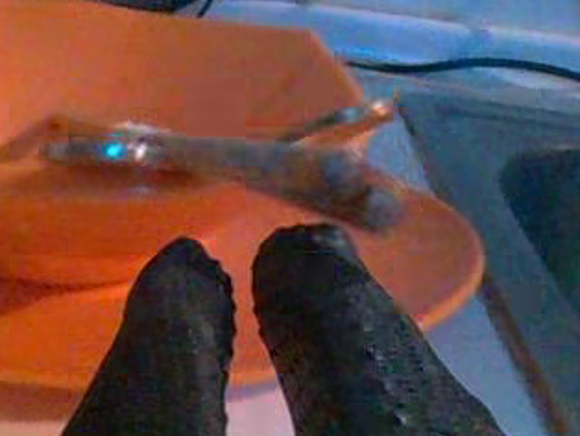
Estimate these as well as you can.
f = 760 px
Compare the depth of the spot at pixel column 8, row 324 and the spot at pixel column 263, row 109; which is closer to the camera? The spot at pixel column 8, row 324
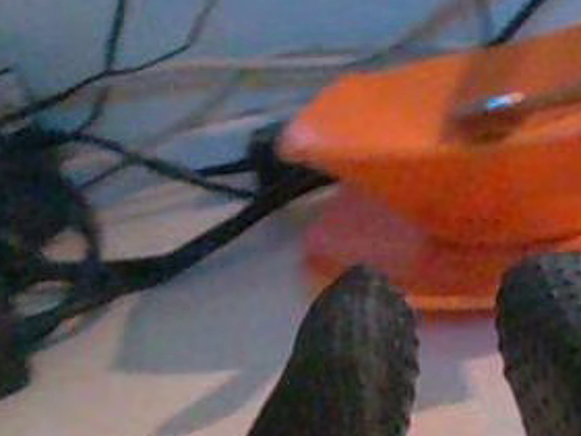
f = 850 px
Compare the depth of the spot at pixel column 575, row 94 and the spot at pixel column 83, row 335; which is closer to the camera? The spot at pixel column 575, row 94
